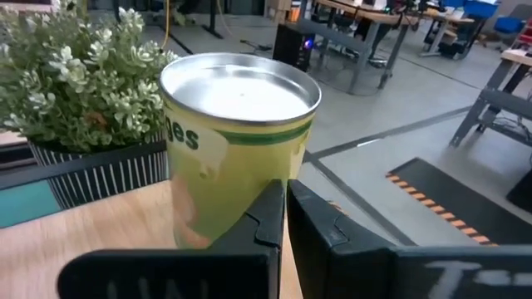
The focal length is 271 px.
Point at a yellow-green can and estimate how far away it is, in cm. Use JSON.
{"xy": [237, 142], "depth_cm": 10.2}
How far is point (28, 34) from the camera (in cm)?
22.8
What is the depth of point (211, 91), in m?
0.12
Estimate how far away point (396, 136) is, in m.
2.35
